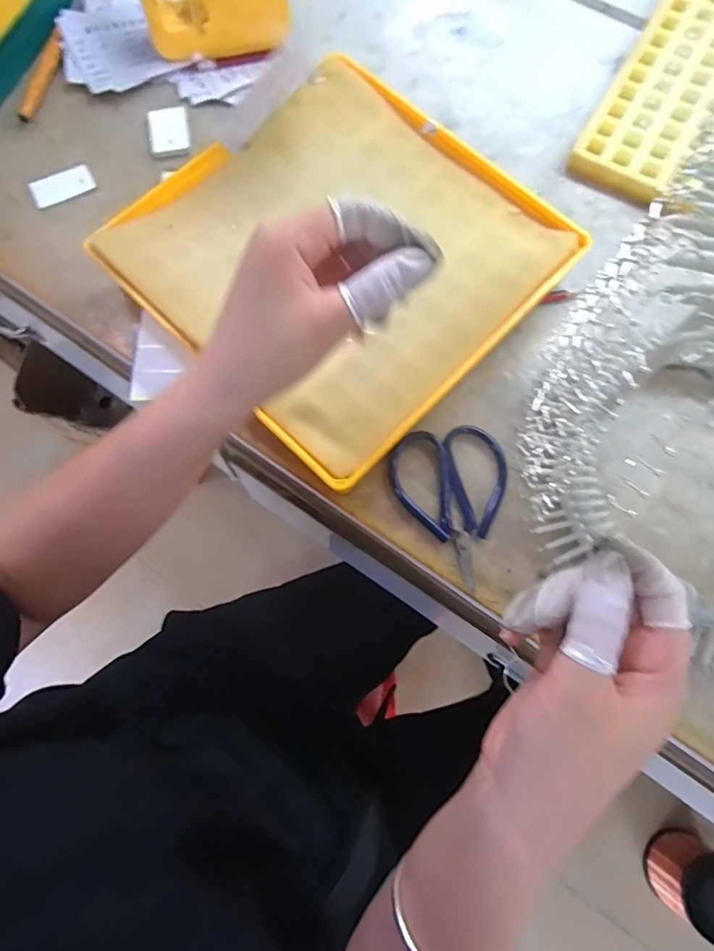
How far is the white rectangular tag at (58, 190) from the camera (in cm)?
42.5
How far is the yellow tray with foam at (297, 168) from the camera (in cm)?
38.7
